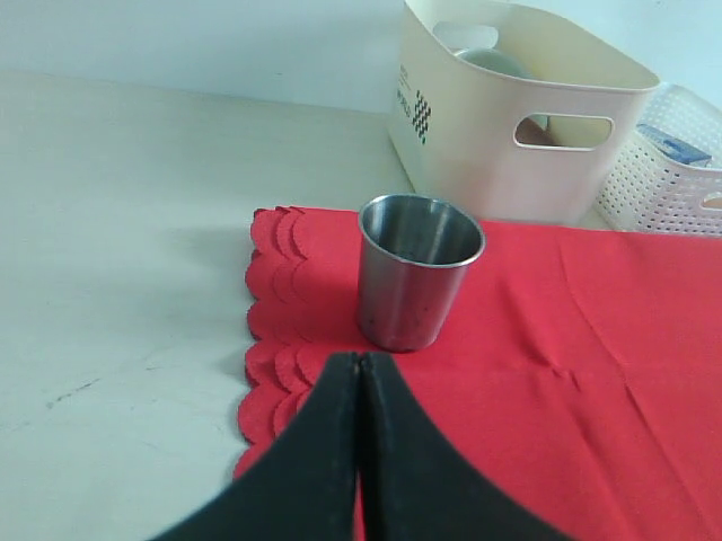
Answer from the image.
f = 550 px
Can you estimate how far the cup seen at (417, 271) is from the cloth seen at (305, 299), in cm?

10.8 cm

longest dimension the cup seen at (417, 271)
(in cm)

9.6 cm

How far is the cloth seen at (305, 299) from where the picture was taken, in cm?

37.8 cm

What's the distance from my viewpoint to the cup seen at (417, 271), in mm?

298 mm

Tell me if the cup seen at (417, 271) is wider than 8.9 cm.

no

